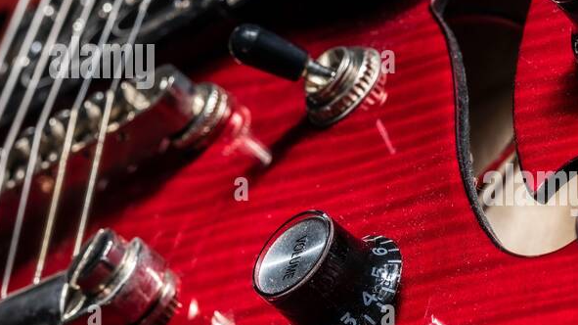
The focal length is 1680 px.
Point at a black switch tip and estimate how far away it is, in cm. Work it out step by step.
Position in the image: (268, 52)
Endpoints: (231, 37), (305, 68)
Span in the image = √((305 - 231)² + (68 - 37)²) = 80 px
Real span ≈ 1.7 cm
Depth = focal length · real span / span in the image = 1680 · 1.7 / 80 = 35.7 cm
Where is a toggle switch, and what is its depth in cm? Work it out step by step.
Position in the image: (315, 72)
Endpoints: (229, 40), (370, 93)
Span in the image = √((370 - 229)² + (93 - 40)²) = 151 px
Real span ≈ 3.2 cm
Depth = focal length · real span / span in the image = 1680 · 3.2 / 151 = 35.6 cm
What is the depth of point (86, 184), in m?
0.397
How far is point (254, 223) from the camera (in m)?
0.354
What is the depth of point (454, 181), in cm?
31.7
